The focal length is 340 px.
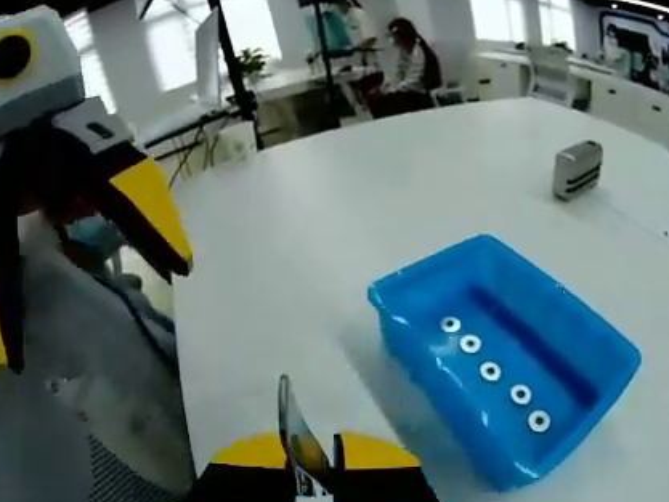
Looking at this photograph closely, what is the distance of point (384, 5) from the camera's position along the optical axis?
12.176 ft

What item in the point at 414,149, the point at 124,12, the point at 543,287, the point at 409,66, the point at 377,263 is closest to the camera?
the point at 543,287

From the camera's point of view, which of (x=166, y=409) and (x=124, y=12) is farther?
(x=124, y=12)

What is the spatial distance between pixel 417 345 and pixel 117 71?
4.489 metres

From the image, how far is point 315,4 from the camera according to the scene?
59.61 inches

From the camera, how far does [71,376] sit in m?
0.165

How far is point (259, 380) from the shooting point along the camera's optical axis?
24.1 cm

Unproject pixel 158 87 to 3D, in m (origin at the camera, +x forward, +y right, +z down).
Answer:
(3.365, -2.092, -2.028)

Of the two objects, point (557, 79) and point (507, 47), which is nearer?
point (557, 79)

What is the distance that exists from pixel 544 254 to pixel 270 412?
30.4 centimetres

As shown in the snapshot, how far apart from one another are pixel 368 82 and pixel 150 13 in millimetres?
2994

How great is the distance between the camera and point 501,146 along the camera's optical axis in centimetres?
56.7

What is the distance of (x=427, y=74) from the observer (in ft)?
6.534

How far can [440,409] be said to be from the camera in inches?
7.54

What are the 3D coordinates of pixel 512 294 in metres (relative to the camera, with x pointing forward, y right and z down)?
(0.244, 0.143, 0.033)

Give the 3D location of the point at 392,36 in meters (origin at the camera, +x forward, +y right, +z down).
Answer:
(1.923, 0.407, -1.443)

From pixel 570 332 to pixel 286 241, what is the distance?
12.28 inches

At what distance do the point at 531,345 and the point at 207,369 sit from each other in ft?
0.855

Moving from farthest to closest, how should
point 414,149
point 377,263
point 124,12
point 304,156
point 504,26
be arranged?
point 504,26 > point 124,12 > point 304,156 > point 414,149 > point 377,263

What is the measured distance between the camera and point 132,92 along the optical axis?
10.676ft

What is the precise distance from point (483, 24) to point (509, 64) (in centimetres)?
240.4

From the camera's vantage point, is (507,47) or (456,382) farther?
(507,47)

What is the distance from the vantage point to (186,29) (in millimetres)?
3167
